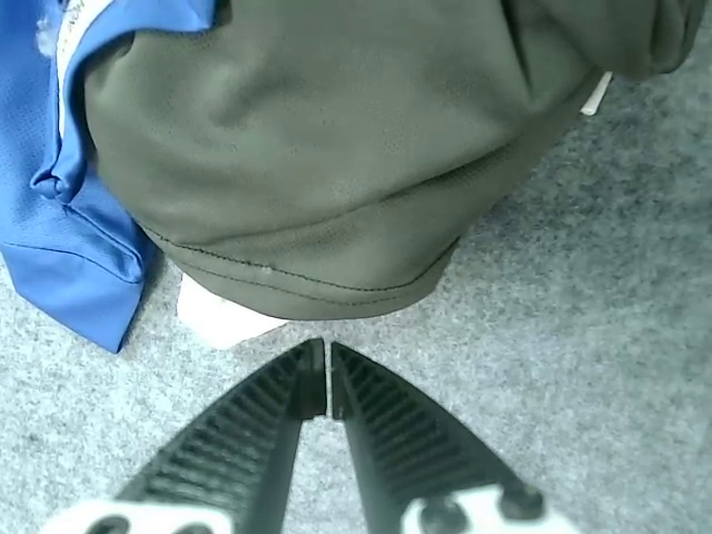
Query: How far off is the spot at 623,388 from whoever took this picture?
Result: ~17.3 cm.
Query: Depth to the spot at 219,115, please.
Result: ~14.3 cm.
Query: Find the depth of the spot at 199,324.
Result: ~18.9 cm.
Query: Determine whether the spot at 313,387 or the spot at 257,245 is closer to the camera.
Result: The spot at 313,387.
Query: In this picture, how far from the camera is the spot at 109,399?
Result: ~22.2 cm.
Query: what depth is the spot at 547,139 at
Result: ~14.7 cm.
